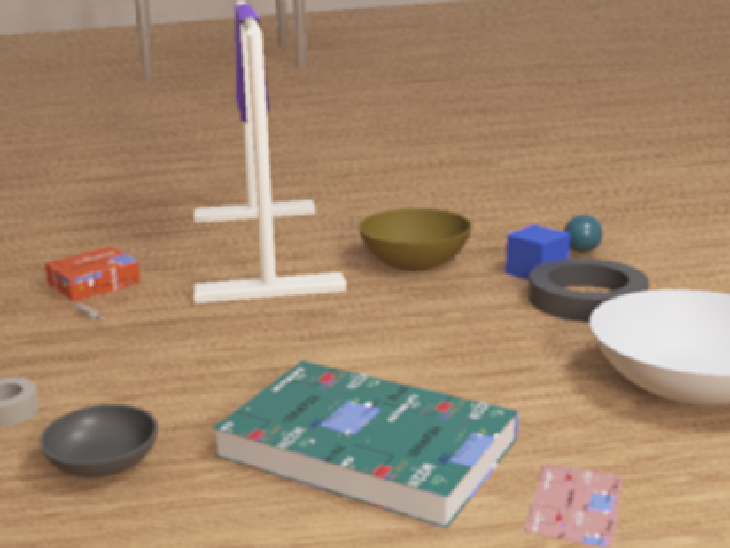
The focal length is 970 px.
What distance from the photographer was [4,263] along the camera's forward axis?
3.726ft

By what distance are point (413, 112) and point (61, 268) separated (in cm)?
97.4

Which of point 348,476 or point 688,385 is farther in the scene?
point 688,385

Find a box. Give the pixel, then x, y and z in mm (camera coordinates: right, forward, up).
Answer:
(93,274), at (-294, 1023, 1)

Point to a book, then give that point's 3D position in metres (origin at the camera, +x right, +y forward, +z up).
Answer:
(371, 440), at (0.004, 0.696, -0.120)

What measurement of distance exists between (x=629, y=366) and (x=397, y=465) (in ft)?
0.717

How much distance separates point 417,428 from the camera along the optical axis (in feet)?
2.336

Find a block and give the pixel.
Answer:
[534,249]

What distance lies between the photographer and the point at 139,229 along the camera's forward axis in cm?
124.5

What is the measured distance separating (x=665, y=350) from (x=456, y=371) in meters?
0.181

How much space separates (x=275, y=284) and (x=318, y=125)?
824 millimetres

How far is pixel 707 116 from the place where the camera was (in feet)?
5.719

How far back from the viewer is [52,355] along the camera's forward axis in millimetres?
892

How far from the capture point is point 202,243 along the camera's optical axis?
46.67 inches

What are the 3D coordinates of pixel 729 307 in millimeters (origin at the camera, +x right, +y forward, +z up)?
(310, 873, -30)

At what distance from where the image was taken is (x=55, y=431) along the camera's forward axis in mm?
720

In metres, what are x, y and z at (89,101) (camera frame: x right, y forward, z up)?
(-0.607, 2.099, 0.381)

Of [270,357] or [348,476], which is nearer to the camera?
[348,476]

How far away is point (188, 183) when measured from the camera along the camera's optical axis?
1.447 metres
